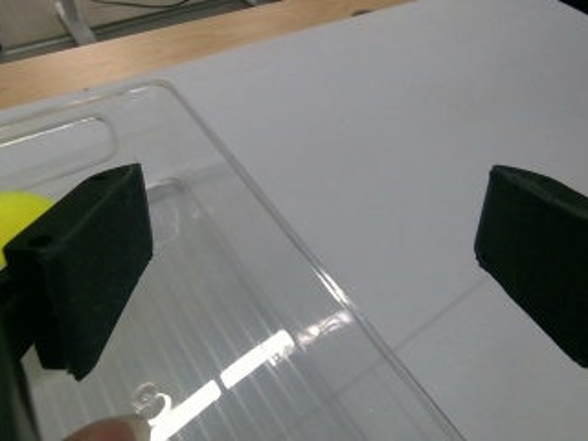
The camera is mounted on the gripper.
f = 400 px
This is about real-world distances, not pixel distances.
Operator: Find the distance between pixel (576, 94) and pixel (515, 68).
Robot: Looks like 64 millimetres.
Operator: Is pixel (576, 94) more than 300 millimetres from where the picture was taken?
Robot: Yes
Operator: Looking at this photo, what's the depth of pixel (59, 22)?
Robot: 1585 millimetres from the camera.
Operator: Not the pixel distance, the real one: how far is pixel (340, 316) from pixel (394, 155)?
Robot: Just about 148 millimetres.
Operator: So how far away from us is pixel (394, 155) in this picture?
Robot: Roughly 313 millimetres.
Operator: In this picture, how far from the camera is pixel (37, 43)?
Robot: Close to 1484 millimetres.
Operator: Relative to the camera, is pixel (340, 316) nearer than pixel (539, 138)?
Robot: Yes
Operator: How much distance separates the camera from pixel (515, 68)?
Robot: 422 millimetres from the camera.
